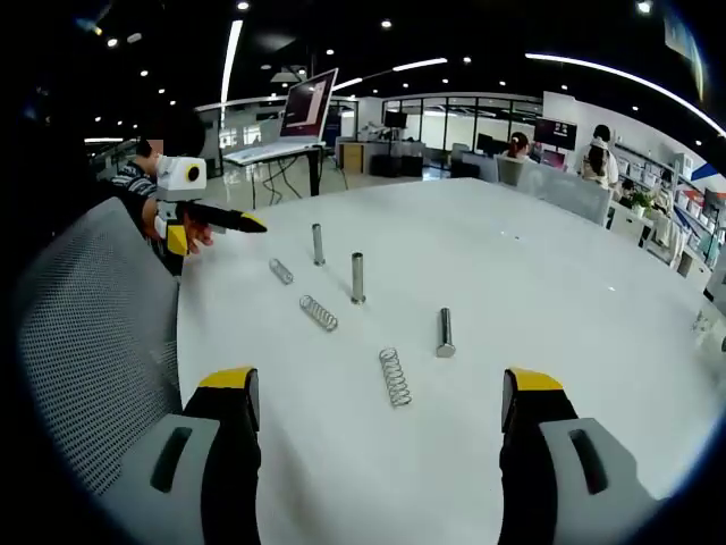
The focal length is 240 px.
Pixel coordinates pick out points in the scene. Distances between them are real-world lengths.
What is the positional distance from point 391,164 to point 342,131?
1.59 metres

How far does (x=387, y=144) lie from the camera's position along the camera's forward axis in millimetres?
4339

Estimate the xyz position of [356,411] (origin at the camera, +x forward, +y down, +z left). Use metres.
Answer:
(0.153, 0.104, 0.011)

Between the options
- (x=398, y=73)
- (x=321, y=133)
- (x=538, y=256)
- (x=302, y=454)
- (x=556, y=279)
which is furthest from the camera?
(x=398, y=73)

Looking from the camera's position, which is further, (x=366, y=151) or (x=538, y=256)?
(x=366, y=151)

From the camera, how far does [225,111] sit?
3.84m

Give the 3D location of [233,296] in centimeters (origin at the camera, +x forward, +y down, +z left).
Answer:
(26.4, 3.5, 17.4)

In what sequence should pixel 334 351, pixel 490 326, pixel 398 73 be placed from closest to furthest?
1. pixel 334 351
2. pixel 490 326
3. pixel 398 73

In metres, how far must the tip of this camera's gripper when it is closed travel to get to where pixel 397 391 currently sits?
0.06

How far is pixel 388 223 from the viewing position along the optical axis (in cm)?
47.5

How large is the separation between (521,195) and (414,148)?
4171 mm

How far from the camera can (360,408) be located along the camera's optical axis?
156mm

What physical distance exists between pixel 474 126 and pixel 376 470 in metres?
5.32

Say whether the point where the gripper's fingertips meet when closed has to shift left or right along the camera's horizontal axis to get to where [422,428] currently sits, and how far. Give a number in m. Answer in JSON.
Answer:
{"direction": "right", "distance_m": 0.032}

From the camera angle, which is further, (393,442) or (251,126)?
(251,126)

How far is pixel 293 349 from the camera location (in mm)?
203

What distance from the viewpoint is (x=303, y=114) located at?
0.68 meters

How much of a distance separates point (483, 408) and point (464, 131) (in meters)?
5.37

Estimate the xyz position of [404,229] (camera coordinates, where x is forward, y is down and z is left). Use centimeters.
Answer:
(44.5, -7.3, -6.1)

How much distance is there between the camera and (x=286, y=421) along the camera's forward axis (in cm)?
14.2

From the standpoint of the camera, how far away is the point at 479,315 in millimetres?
244

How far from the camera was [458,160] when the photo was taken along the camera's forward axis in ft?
11.93

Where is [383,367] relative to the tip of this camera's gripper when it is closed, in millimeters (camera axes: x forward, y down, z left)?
(64, 20, -6)

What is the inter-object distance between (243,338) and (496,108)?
17.636ft

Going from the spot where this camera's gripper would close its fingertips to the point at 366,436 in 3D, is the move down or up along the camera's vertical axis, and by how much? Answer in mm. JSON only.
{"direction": "down", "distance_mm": 53}

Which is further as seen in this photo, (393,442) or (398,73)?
(398,73)

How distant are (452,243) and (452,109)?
536.9 centimetres
